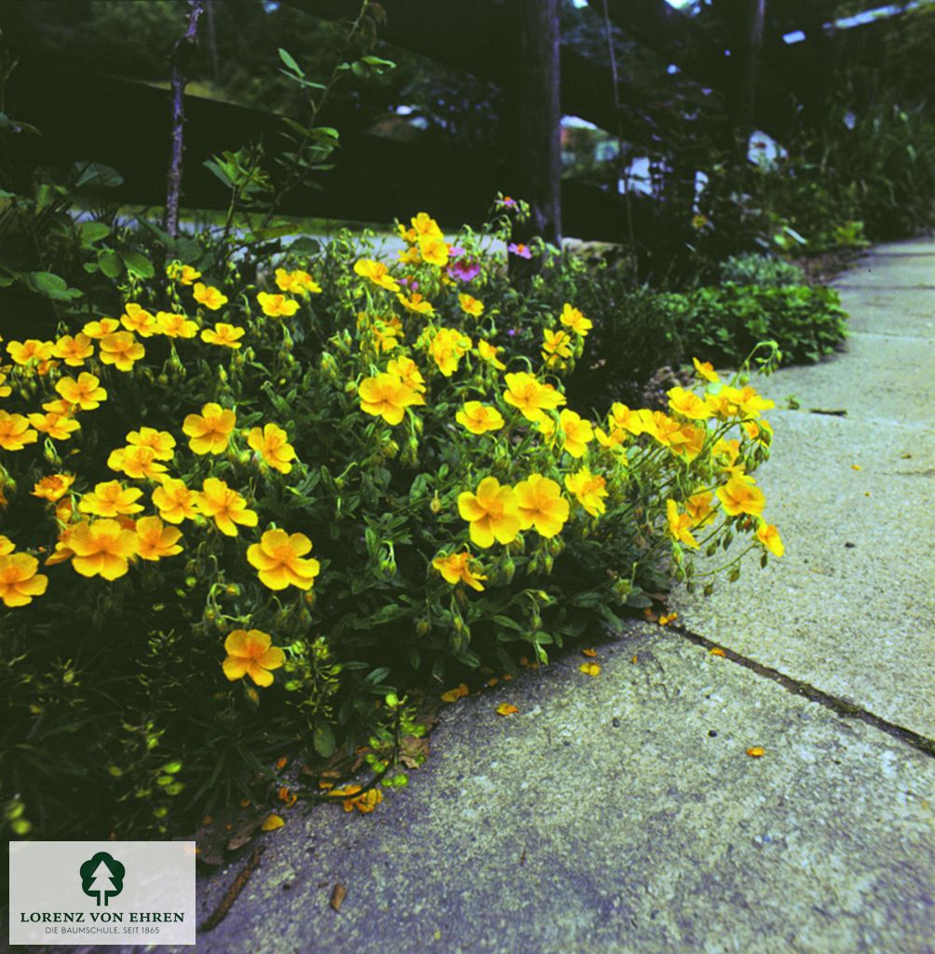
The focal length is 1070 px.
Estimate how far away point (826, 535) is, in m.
0.62
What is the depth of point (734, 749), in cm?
44.8
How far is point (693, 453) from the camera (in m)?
0.50
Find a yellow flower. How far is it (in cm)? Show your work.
Position in the image: (283, 560)
Opposite edges: (248, 547), (317, 575)
Size in pixels = sqrt((317 - 248)**2 + (575 - 547)**2) = 74 px
Physical size ~ 2.9 cm
Distance from the camera = focal length * physical size / size in pixels = 1070 * 2.9 / 74 = 41.9 cm
